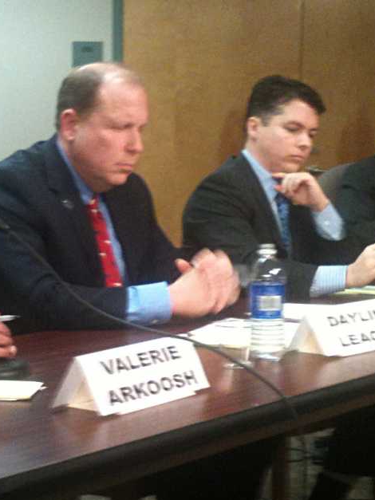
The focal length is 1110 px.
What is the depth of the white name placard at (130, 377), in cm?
153.6
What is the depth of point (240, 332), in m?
2.11
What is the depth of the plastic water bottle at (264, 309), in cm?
194.8
